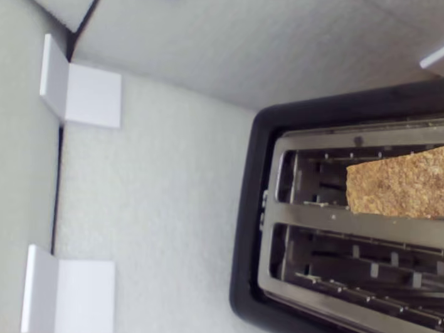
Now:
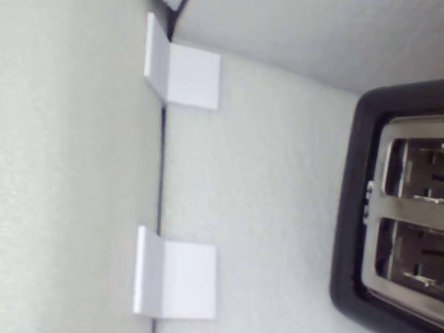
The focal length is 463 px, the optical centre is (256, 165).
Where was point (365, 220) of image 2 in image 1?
[261, 227]
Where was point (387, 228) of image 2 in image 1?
[281, 233]
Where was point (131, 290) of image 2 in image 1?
[23, 310]
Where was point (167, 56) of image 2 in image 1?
[65, 76]
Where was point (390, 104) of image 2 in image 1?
[282, 119]
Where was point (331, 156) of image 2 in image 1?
[234, 171]
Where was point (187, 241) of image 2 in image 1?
[83, 259]
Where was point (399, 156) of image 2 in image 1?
[290, 166]
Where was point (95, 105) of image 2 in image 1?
out of view
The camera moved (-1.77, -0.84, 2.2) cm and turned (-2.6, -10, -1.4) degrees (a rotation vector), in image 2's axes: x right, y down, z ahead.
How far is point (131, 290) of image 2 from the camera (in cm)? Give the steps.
In image 1: (23, 310)
Lens distortion: small
Corrected for the turn = (23, 310) rotated by (2.6, 10, 1.4) degrees = (116, 274)
Shift in y = 274 - 290 = -16 px
Pixels from centre = 274 - 165 = 109 px
Depth = (focal length * move down - pixels from centre * move ahead) / shift = (463 * (-0.84) - 109 * 2.2) / (-16) = (-388.92 - 239.8) / (-16) = -628.72 / (-16) = 39.3 cm
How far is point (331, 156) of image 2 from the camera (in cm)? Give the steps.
In image 1: (234, 171)
Lens distortion: small
Corrected for the turn = (234, 171) rotated by (2.6, 10, 1.4) degrees = (315, 150)
Shift in x = 315 - 331 = -16 px
Pixels from centre = 315 - 256 = 59 px
Depth = (focal length * move right - pixels from centre * move ahead) / shift = (463 * (-1.77) - 59 * 2.2) / (-16) = (-819.51 - 129.8) / (-16) = -949.31 / (-16) = 59.3 cm
